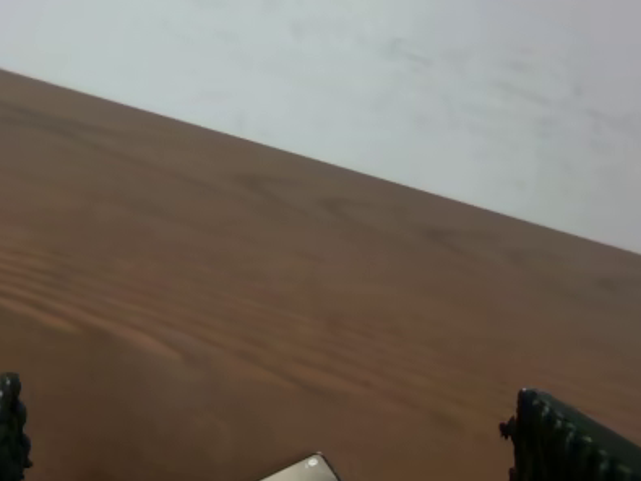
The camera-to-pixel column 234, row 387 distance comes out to 30.7 centimetres.
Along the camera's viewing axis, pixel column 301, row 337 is 36.2 centimetres out.
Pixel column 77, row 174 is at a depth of 43.7 centimetres.
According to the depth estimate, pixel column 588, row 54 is 56.8 centimetres from the camera.
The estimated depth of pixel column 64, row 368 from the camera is 27.9 centimetres.
